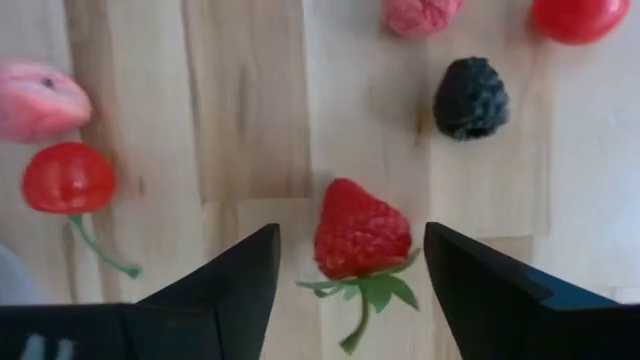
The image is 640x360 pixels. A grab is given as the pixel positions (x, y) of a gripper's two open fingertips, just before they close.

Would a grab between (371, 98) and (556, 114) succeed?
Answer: Yes

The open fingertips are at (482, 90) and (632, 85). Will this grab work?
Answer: No

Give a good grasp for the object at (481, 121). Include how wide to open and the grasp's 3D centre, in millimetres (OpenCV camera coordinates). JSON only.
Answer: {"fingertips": [[400, 104], [526, 101]], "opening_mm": 44, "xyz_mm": [48, -27, 113]}

